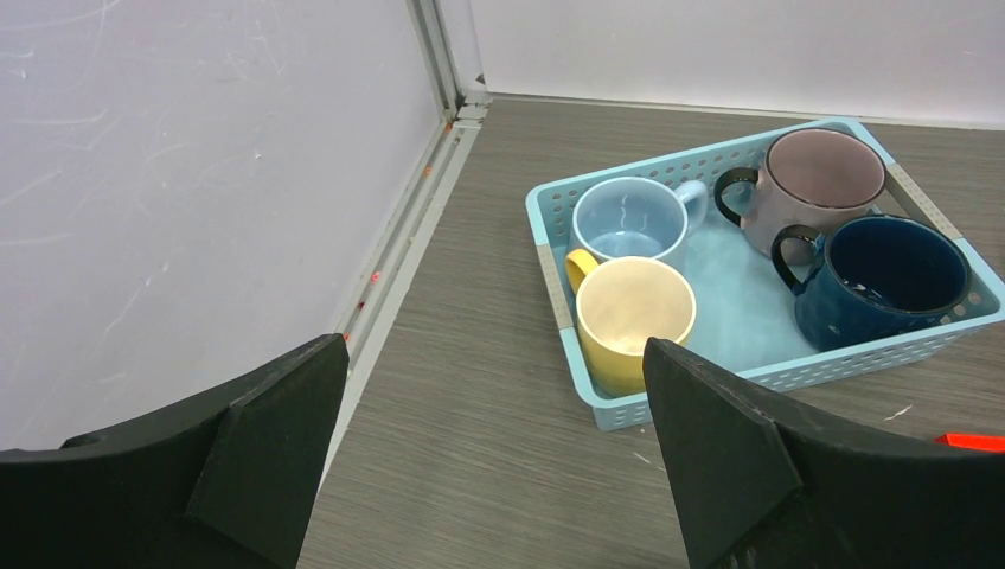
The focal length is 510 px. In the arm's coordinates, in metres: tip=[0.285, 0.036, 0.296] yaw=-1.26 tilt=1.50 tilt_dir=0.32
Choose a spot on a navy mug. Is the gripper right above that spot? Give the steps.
Navy mug: pixel (888, 281)
Spot straight below the gripper: (549, 533)
Gap right in the image ≈ 0.282 m
Gap up in the image ≈ 0.164 m
Image right, in the arm's axes = (cos(yaw), sin(yaw)) = (cos(-1.26), sin(-1.26)) = (0.306, -0.952)
Image up, in the arm's axes = (-sin(yaw), cos(yaw)) = (0.952, 0.306)
Move = gap right × image right + gap up × image up = 0.282 × (0.306, -0.952) + 0.164 × (0.952, 0.306) = (0.242, -0.218) m
Target = tip + move = (0.285, 0.036) + (0.242, -0.218) = (0.527, -0.182) m
Distance to move = √(0.242² + (-0.218)²) = 0.326 m
Lined up (within 0.02 m)? 0.326 ≥ 0.02, so no
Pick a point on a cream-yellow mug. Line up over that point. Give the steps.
Cream-yellow mug: pixel (637, 305)
Spot straight below the gripper: (549, 533)
Gap right in the image ≈ 0.076 m
Gap up in the image ≈ 0.133 m
Image right, in the arm's axes = (cos(yaw), sin(yaw)) = (cos(-1.26), sin(-1.26)) = (0.306, -0.952)
Image up, in the arm's axes = (-sin(yaw), cos(yaw)) = (0.952, 0.306)
Move = gap right × image right + gap up × image up = 0.076 × (0.306, -0.952) + 0.133 × (0.952, 0.306) = (0.150, -0.032) m
Target = tip + move = (0.285, 0.036) + (0.150, -0.032) = (0.435, 0.004) m
Distance to move = √(0.150² + (-0.032)²) = 0.153 m
Lined up before the move (within 0.02 m)? 0.153 ≥ 0.02, so no
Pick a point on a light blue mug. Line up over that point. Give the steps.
Light blue mug: pixel (637, 216)
Spot straight below the gripper: (549, 533)
Gap right in the image ≈ 0.096 m
Gap up in the image ≈ 0.239 m
Image right, in the arm's axes = (cos(yaw), sin(yaw)) = (cos(-1.26), sin(-1.26)) = (0.306, -0.952)
Image up, in the arm's axes = (-sin(yaw), cos(yaw)) = (0.952, 0.306)
Move = gap right × image right + gap up × image up = 0.096 × (0.306, -0.952) + 0.239 × (0.952, 0.306) = (0.257, -0.018) m
Target = tip + move = (0.285, 0.036) + (0.257, -0.018) = (0.542, 0.018) m
Distance to move = √(0.257² + (-0.018)²) = 0.258 m
Lined up before the move (within 0.02 m)? 0.258 ≥ 0.02, so no
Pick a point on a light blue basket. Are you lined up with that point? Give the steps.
Light blue basket: pixel (744, 337)
Spot straight below the gripper: (549, 533)
Gap right in the image ≈ 0.175 m
Gap up in the image ≈ 0.145 m
Image right, in the arm's axes = (cos(yaw), sin(yaw)) = (cos(-1.26), sin(-1.26)) = (0.306, -0.952)
Image up, in the arm's axes = (-sin(yaw), cos(yaw)) = (0.952, 0.306)
Move = gap right × image right + gap up × image up = 0.175 × (0.306, -0.952) + 0.145 × (0.952, 0.306) = (0.192, -0.122) m
Target = tip + move = (0.285, 0.036) + (0.192, -0.122) = (0.477, -0.086) m
Distance to move = √(0.192² + (-0.122)²) = 0.227 m
Lined up (within 0.02 m)? 0.227 ≥ 0.02, so no
